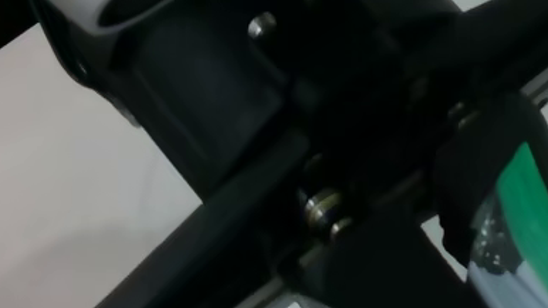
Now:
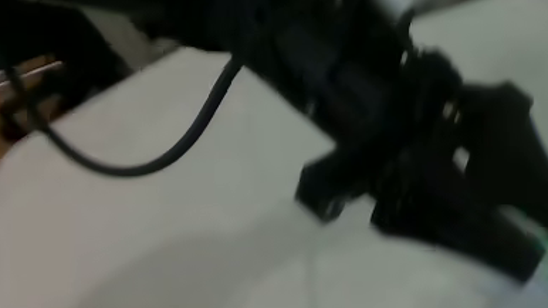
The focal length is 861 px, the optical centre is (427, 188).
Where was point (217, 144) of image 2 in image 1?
hidden
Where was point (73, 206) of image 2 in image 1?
out of view
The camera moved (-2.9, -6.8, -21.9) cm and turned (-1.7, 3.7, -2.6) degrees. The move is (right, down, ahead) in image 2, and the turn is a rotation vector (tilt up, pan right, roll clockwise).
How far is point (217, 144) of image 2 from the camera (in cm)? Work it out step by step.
Match in image 1: hidden, so can't triangulate
Estimated depth ≈ 73.3 cm
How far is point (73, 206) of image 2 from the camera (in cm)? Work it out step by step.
Match in image 1: out of view, so can't triangulate
Estimated depth ≈ 75.7 cm
